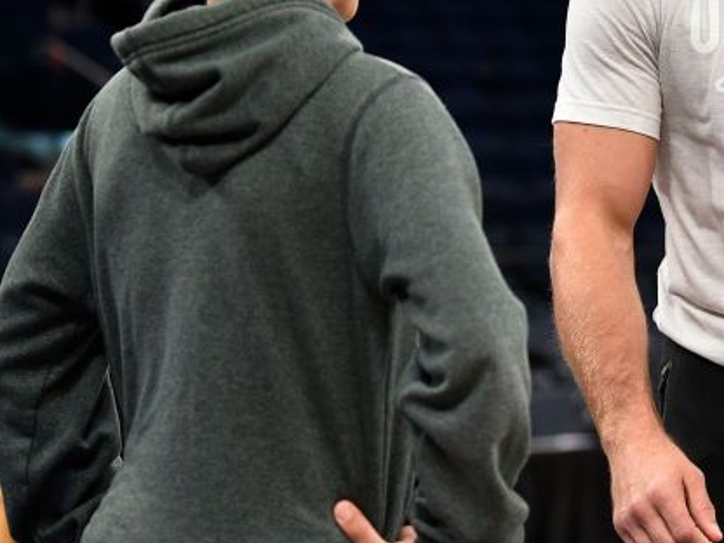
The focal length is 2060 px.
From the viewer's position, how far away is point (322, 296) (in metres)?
1.70

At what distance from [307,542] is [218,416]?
12 centimetres

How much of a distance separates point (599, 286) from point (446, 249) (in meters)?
0.60

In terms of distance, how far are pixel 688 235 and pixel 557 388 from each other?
628 cm

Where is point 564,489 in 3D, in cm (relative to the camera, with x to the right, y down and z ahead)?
(78, 84, 793)

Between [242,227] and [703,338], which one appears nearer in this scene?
[242,227]

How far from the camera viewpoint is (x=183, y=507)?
1711 millimetres

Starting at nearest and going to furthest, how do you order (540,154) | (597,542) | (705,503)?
1. (705,503)
2. (597,542)
3. (540,154)

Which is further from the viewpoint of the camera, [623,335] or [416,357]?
[623,335]

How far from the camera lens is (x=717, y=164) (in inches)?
88.4

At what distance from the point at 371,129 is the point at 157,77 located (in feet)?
0.66

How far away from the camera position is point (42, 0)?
13253mm

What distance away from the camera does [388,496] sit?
175cm

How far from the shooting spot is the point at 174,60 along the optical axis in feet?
5.72

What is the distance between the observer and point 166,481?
173 centimetres

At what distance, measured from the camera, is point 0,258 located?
29.2 ft

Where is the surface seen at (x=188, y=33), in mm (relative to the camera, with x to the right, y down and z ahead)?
(-144, -199, 1739)

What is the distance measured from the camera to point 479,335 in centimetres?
161

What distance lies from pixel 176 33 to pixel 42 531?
1.59ft

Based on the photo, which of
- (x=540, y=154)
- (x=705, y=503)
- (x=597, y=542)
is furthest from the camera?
(x=540, y=154)

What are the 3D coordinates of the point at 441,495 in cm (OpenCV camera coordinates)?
(6, 18, 164)

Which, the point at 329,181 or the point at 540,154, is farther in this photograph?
the point at 540,154

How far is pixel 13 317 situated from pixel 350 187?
38cm
